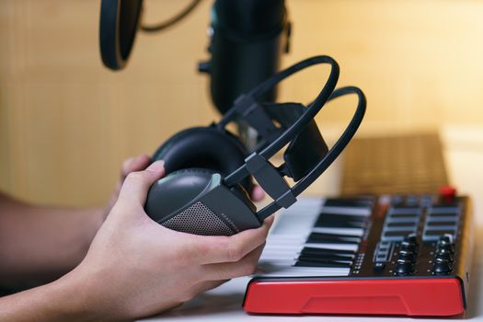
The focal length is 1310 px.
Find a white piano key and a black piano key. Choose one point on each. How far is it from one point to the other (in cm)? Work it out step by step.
White piano key: pixel (303, 271), depth: about 108.6 cm
Black piano key: pixel (321, 264), depth: about 109.9 cm
Gap in the image plane: about 1.7 cm
Depth gap = 109.9 - 108.6 = 1.3 cm
Distance = sqrt(gap in the image plane^2 + depth gap^2) = sqrt(1.7^2 + 1.3^2) = 2.1 cm
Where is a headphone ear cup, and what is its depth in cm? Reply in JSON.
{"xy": [204, 152], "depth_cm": 122.2}
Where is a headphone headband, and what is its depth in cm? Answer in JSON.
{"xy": [290, 133], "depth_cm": 102.7}
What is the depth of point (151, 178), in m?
1.076
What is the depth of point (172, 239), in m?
1.036
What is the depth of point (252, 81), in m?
1.454
